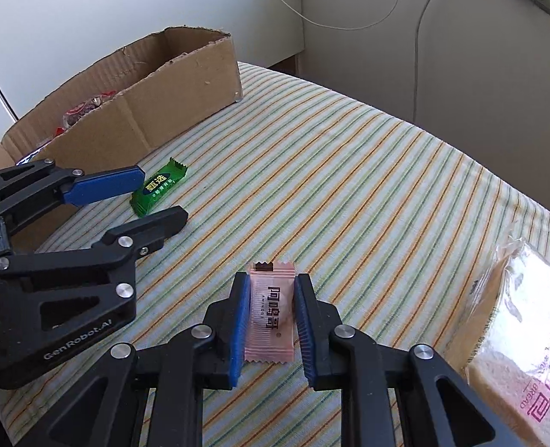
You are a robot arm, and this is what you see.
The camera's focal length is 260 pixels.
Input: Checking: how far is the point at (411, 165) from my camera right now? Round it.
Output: 6 inches
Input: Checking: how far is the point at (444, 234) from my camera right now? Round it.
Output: 5 inches
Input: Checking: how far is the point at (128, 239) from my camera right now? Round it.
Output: 4 inches
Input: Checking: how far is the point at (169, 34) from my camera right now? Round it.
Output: 9 inches
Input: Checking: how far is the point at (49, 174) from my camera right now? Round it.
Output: 4 inches
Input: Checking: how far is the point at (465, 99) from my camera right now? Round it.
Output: 14 inches
